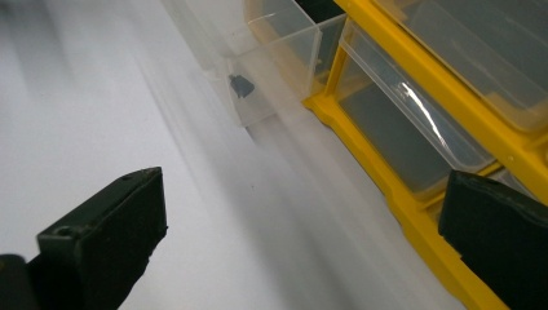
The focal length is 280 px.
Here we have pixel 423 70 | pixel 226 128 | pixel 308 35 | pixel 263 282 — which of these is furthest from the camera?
pixel 226 128

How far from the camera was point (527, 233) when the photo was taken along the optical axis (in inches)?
2.49

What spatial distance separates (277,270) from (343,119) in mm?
135

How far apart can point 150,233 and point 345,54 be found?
185mm

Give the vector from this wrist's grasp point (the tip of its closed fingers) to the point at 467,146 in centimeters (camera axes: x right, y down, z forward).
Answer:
(9.2, -1.1, 3.3)

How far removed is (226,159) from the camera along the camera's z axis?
24.9cm

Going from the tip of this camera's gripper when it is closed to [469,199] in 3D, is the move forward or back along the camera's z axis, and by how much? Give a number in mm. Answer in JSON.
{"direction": "back", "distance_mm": 35}

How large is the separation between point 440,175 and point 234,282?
0.526 ft

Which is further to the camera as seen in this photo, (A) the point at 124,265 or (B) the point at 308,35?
(B) the point at 308,35

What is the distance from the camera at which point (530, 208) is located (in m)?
0.065

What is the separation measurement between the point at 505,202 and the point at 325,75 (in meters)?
0.181

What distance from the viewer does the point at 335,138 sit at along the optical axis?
264 millimetres

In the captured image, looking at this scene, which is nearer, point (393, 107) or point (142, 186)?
point (142, 186)

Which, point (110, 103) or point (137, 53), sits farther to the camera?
point (137, 53)

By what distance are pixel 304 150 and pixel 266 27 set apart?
4.94 inches

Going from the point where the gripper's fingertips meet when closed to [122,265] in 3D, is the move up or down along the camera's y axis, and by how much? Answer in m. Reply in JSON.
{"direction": "down", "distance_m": 0.020}

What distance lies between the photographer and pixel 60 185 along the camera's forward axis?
23.3 cm

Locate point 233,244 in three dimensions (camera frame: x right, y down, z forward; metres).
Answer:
(-0.031, 0.070, 0.217)

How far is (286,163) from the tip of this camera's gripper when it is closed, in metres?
0.137

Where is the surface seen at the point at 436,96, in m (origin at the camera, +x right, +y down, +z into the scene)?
(0.086, -0.031, 0.147)

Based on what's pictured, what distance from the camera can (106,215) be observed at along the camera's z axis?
0.206ft

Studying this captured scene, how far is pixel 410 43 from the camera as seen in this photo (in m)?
0.153

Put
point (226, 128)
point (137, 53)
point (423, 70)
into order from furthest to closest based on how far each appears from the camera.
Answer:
1. point (137, 53)
2. point (226, 128)
3. point (423, 70)

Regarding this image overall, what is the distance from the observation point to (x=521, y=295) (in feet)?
0.218

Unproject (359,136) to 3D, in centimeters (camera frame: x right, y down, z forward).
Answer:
(7.3, -1.6, 23.7)

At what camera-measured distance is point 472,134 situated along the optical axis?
140 mm

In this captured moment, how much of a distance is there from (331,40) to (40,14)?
13.65 inches
